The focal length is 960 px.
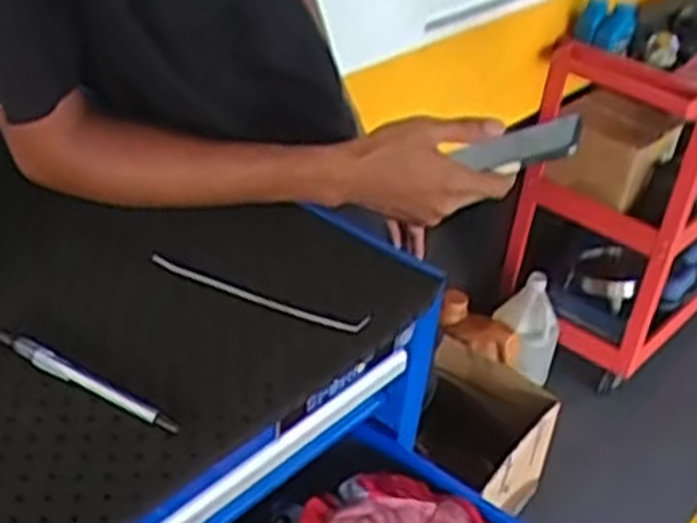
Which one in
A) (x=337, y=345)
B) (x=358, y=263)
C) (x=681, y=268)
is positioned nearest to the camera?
(x=337, y=345)

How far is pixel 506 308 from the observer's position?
6.874 feet

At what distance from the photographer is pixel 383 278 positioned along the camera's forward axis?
0.748 m

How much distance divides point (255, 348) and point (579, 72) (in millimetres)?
1550

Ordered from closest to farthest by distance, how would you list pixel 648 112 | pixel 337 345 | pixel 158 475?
pixel 158 475, pixel 337 345, pixel 648 112

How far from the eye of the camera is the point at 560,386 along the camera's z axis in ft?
7.102

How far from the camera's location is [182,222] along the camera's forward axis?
0.802m

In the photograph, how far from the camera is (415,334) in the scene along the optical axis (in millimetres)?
740

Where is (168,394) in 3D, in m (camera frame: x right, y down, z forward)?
(-0.115, 0.085, 0.616)

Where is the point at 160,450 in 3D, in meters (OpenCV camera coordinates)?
(-0.114, 0.114, 0.583)

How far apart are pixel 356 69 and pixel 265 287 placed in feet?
3.617

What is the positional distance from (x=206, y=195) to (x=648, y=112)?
138.5 centimetres

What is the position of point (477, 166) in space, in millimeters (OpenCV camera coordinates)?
(114, -84, 845)

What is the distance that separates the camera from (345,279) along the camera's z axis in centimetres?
74.3

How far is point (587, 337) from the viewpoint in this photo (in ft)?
7.046

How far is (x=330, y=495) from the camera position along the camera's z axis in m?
0.764

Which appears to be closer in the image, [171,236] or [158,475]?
[158,475]

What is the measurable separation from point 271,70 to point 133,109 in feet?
0.448

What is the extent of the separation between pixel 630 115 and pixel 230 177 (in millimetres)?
1364

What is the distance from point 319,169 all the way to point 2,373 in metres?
0.313

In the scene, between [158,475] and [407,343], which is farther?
[407,343]

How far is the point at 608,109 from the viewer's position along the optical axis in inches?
80.17

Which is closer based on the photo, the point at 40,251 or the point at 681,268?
the point at 40,251
